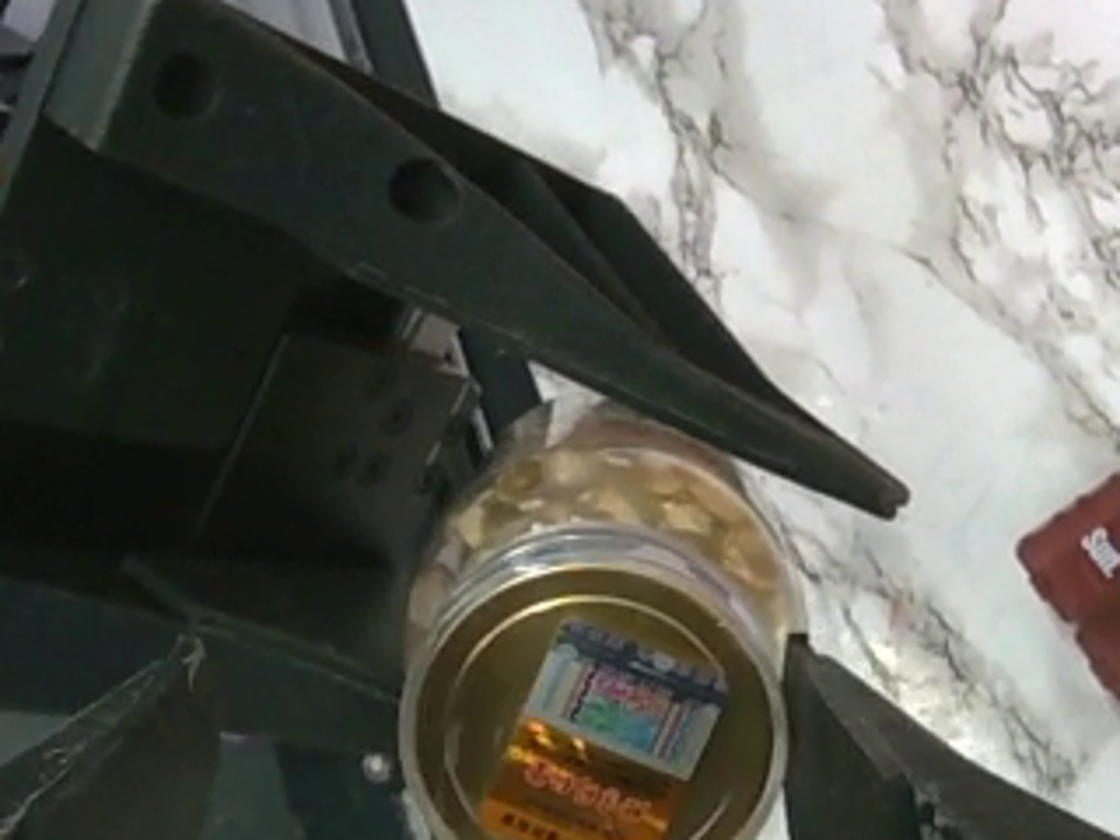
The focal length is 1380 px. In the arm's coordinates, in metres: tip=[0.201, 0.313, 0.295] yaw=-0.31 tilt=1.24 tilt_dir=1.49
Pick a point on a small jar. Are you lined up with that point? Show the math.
Small jar: at (607, 589)
Spot straight below the gripper: (495, 682)
Error right in the picture ≈ 0.018 m
Error up in the picture ≈ 0.007 m
Picture right, in the arm's axes = (cos(yaw), sin(yaw)) = (cos(-0.31), sin(-0.31)) = (0.952, -0.305)
Picture up, in the arm's axes = (-sin(yaw), cos(yaw)) = (0.305, 0.952)
Move = error right · picture right + error up · picture up = 0.018 · (0.952, -0.305) + 0.007 · (0.305, 0.952) = (0.019, 0.001) m
Goal = tip + move = (0.201, 0.313) + (0.019, 0.001) = (0.220, 0.314) m
Length of the move = √(0.019² + 0.001²) = 0.019 m
Lined up (within 0.02 m)? 0.019 < 0.02, so yes
